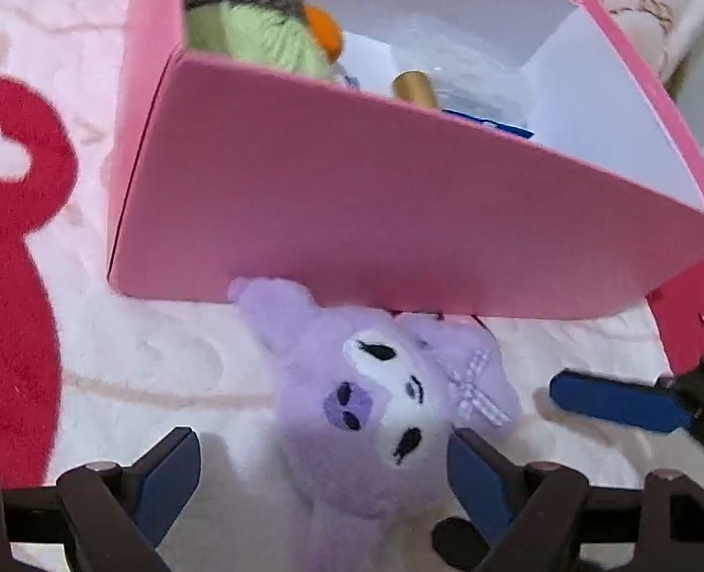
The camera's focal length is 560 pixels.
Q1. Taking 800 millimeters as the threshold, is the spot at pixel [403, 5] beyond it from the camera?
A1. no

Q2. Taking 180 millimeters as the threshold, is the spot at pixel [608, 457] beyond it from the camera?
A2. yes

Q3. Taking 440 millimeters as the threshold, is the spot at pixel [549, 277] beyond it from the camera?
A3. no

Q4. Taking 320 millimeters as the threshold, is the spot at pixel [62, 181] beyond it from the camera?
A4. no

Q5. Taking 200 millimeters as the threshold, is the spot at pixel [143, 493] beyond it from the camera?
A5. no

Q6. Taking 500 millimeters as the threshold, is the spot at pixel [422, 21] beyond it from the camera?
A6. no

